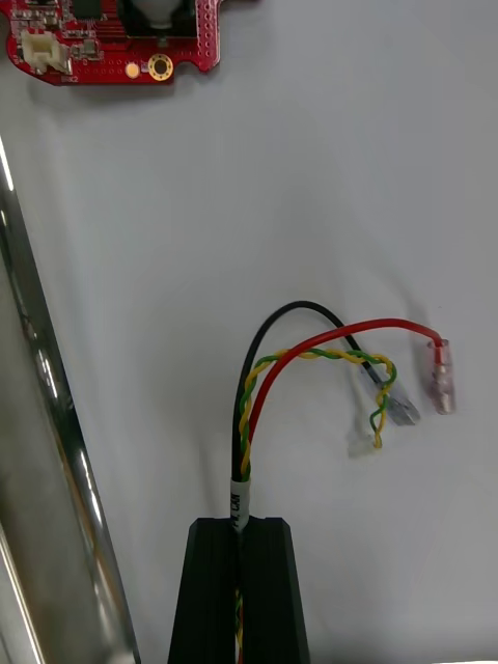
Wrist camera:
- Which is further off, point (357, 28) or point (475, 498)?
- Point (475, 498)
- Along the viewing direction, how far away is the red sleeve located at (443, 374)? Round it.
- 12 cm
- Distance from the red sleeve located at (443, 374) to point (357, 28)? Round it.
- 9 cm
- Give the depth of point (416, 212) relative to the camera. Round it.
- 11 cm
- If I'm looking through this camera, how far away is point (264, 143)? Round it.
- 11 cm
